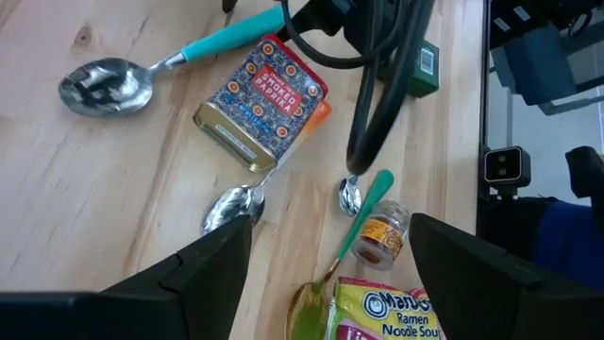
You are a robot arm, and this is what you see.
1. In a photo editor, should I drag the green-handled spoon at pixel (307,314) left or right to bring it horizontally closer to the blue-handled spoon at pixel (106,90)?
left
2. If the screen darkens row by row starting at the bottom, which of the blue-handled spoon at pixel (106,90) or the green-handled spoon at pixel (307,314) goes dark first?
the green-handled spoon
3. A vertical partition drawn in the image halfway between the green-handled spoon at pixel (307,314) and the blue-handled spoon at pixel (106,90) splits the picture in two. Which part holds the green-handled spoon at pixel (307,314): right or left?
right
